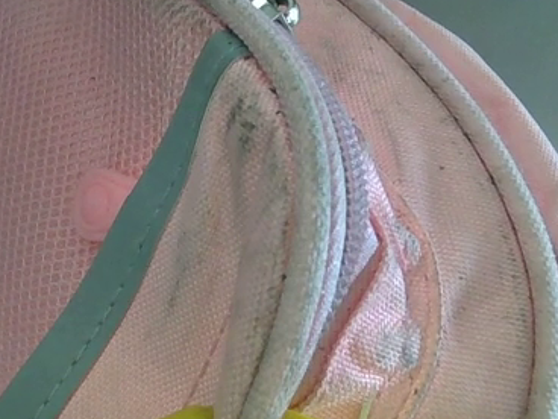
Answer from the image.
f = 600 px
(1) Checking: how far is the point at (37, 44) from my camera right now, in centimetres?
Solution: Approximately 12.7 cm.
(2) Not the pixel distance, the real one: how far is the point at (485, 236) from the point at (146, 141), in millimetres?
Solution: Approximately 73 mm.
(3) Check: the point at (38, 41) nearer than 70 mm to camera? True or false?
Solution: False.
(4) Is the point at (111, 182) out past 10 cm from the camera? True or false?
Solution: True.
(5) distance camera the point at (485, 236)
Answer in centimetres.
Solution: Approximately 12.9 cm.
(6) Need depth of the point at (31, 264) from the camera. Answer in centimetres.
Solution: Approximately 12.2 cm.
